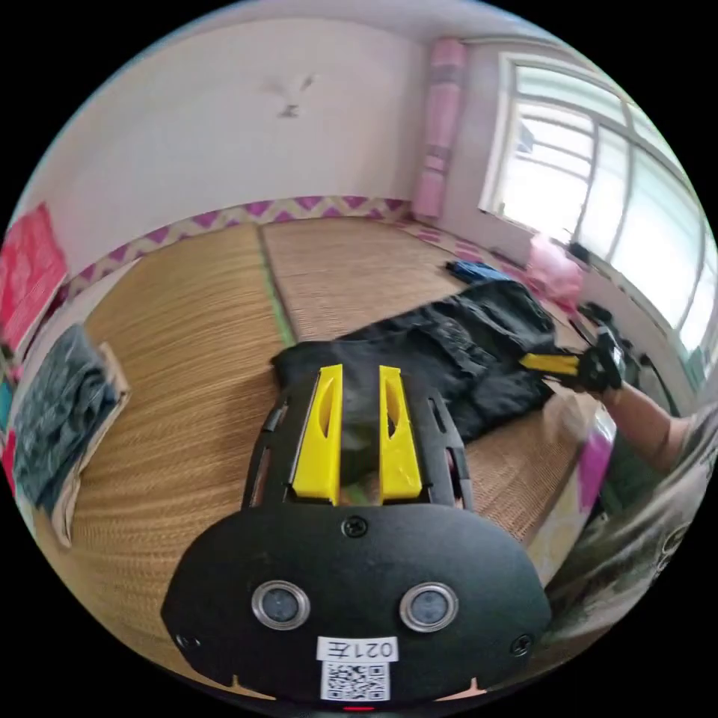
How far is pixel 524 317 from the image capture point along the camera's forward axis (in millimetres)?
747

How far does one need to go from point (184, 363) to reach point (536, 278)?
83.19 inches

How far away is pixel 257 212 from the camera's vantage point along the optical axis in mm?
1859

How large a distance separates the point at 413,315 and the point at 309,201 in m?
2.384

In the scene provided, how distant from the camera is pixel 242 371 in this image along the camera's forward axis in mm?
472

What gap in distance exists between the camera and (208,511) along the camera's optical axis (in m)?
0.253

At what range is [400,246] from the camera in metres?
1.433

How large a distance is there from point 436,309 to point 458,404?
412 mm

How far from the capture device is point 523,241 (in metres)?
1.593

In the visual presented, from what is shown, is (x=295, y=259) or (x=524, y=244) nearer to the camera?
(x=295, y=259)

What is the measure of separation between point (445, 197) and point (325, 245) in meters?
2.084

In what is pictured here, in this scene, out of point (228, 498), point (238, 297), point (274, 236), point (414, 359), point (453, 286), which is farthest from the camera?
point (274, 236)

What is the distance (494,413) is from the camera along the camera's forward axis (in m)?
0.426

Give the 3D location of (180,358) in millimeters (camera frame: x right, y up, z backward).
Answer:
(-520, 21, -476)

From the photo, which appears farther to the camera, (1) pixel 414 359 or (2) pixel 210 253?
(2) pixel 210 253

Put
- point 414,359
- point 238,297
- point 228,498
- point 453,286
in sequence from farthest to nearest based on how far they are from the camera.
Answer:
point 453,286 → point 238,297 → point 414,359 → point 228,498

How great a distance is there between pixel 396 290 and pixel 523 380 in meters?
0.603

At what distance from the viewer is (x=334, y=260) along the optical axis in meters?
1.075

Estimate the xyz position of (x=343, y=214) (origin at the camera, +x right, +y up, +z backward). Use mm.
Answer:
(-229, 1950, -2313)

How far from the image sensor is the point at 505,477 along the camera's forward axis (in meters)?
0.350

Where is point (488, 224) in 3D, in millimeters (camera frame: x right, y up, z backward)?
(1455, 1619, -1830)

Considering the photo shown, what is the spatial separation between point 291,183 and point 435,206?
181.8 cm

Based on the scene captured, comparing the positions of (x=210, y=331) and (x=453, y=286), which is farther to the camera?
(x=453, y=286)
